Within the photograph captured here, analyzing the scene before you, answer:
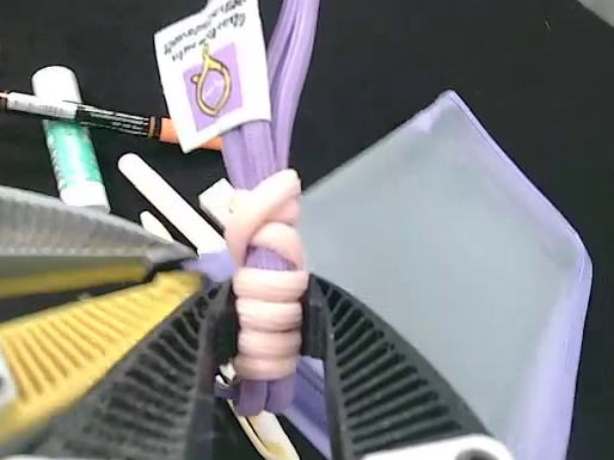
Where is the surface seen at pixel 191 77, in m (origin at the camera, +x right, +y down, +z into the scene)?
(-0.027, -0.036, 0.126)

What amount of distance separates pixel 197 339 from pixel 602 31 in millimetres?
413

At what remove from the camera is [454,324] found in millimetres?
286

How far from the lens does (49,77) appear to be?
0.925 feet

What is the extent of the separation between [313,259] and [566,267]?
148 millimetres

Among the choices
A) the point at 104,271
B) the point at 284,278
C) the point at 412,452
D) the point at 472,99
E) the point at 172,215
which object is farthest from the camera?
the point at 472,99

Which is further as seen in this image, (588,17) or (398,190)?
(588,17)

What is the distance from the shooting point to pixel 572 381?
0.282 m

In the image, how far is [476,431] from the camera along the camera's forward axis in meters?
0.084

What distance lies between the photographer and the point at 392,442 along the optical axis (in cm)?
8.6

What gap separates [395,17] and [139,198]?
0.714ft

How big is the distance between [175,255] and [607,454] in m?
0.238

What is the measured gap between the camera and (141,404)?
0.294 feet

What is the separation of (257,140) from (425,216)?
0.211 meters

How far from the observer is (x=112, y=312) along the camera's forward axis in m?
0.138

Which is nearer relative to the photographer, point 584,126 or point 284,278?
point 284,278

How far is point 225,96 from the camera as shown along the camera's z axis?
120mm

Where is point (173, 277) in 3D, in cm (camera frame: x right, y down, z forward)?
(-3.8, 1.4, 15.6)

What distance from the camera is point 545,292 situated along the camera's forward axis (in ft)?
0.993

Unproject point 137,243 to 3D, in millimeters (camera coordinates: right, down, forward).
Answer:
(-50, 4, 161)

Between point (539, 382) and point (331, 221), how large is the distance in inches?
5.33

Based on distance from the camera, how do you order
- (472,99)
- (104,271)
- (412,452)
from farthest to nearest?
(472,99), (104,271), (412,452)

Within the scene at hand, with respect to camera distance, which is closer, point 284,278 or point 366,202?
point 284,278
